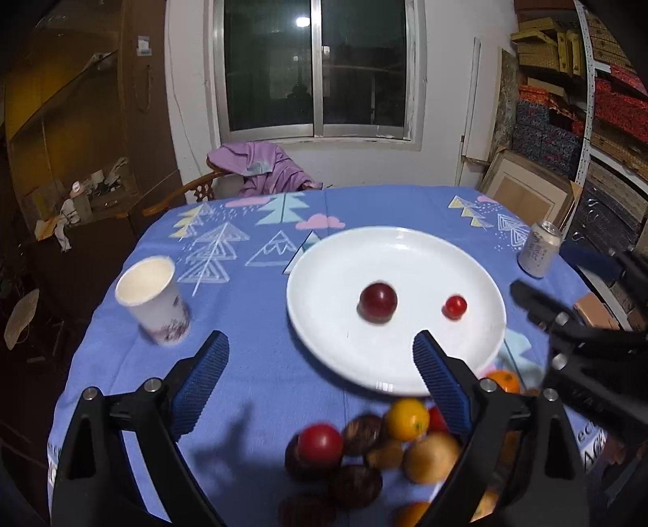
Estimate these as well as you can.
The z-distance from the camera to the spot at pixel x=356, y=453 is 140 millimeters.
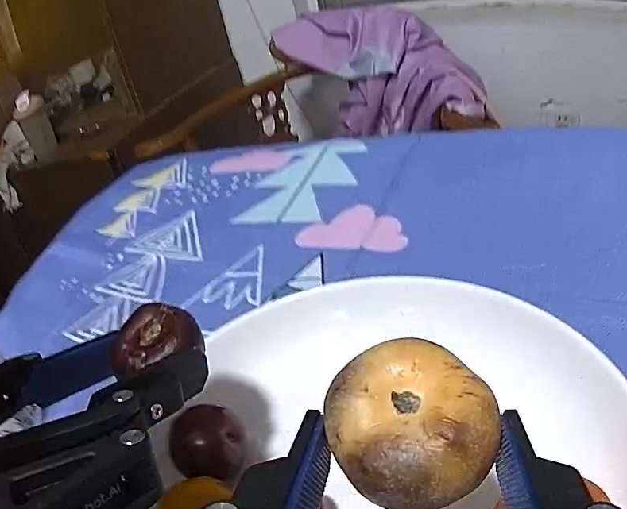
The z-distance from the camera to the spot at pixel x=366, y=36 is 912 millimeters.
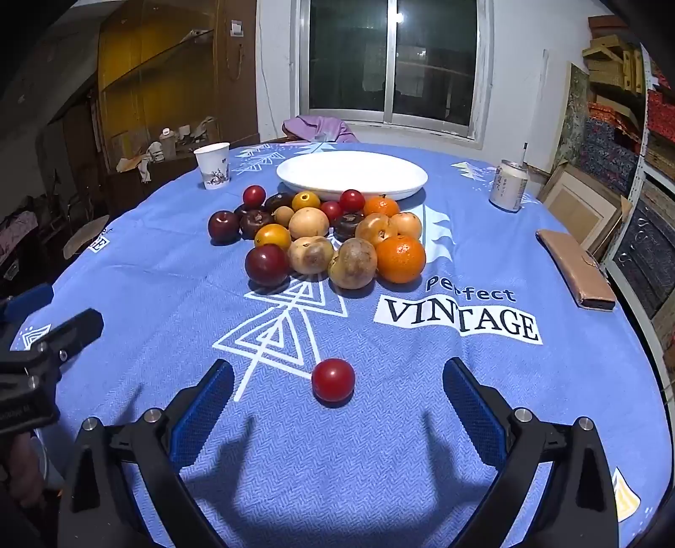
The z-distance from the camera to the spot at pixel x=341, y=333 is 190 millimeters.
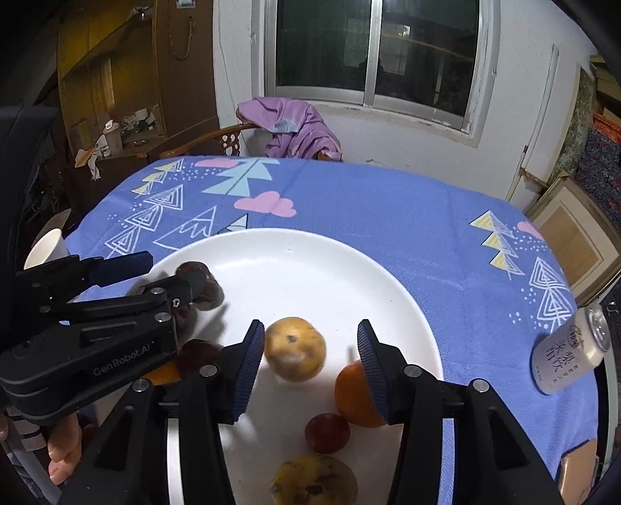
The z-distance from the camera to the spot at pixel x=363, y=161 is 1124 millimeters.
